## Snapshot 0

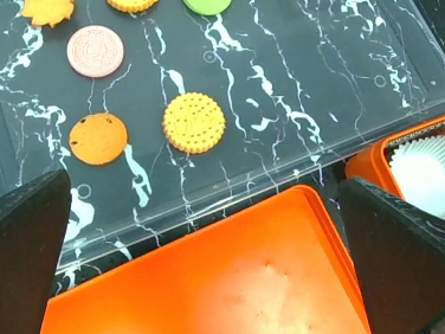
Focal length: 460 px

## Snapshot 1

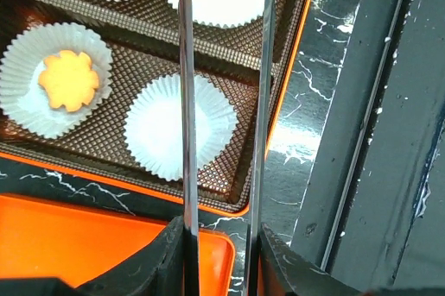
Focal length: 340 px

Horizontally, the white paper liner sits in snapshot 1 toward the left.
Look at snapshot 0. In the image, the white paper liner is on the right.
